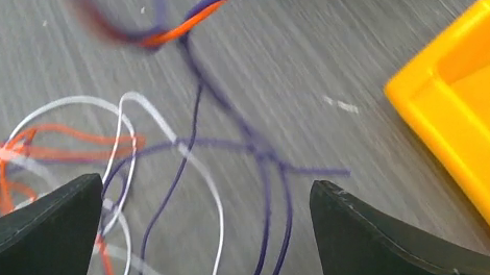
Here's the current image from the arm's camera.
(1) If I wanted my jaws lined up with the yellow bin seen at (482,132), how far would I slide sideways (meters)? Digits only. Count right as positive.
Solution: +0.139
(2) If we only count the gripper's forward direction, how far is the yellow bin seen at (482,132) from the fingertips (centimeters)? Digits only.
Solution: 5.3
